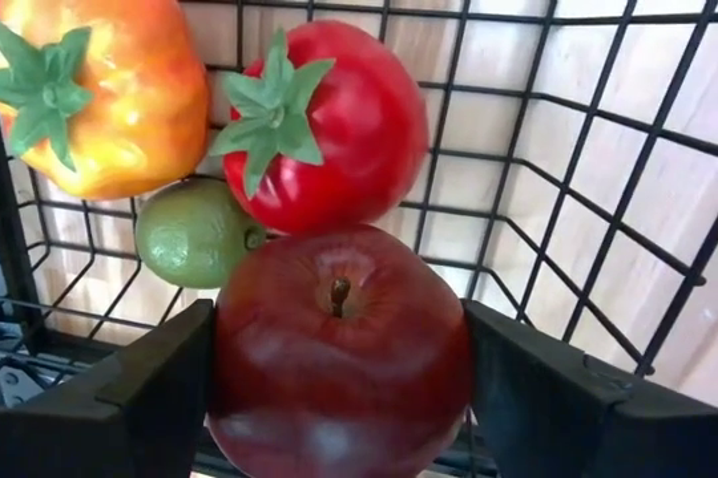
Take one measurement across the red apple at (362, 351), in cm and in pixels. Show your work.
Actual span ≈ 5.5 cm
Endpoints: (216, 351), (470, 351)
Apparent span = 470 - 216 = 254 px
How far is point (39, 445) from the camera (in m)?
0.046
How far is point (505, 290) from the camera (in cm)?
18.2
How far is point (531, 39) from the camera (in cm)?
15.4
